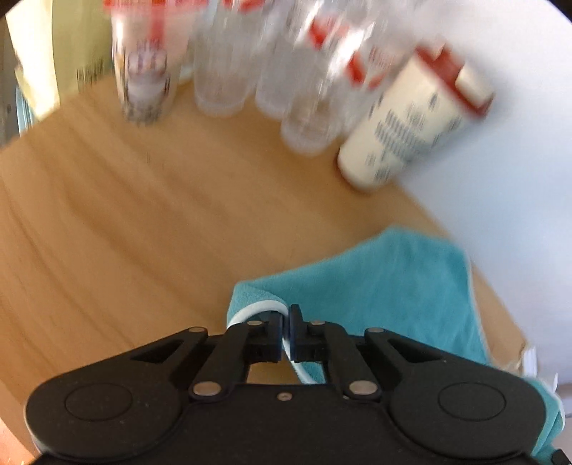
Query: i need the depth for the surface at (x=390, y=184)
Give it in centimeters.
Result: 40.6 centimeters.
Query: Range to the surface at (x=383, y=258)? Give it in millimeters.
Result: 318 millimeters.
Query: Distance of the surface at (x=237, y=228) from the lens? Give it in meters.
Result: 0.276 meters.
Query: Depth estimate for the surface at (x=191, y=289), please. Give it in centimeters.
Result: 23.4 centimeters.
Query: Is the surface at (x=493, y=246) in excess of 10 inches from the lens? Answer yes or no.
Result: Yes.
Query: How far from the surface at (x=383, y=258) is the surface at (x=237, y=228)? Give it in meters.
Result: 0.178 meters.
